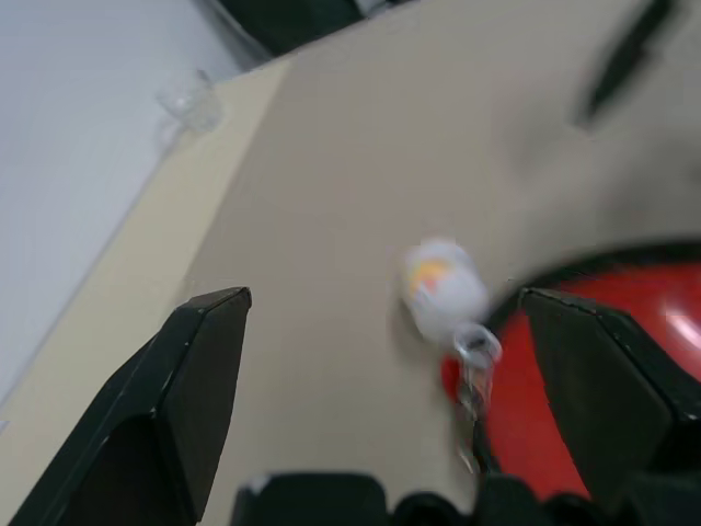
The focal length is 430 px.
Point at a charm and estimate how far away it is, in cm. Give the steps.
Location: (441, 289)
Edges: (407, 308), (478, 272)
Apparent size = √((478 - 407)² + (308 - 272)²) = 80 px
Real size ≈ 4.6 cm
Depth = focal length · real size / apparent size = 430 · 4.6 / 80 = 24.7 cm
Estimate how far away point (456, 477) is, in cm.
21.5
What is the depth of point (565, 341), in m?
0.084
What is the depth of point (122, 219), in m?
0.670
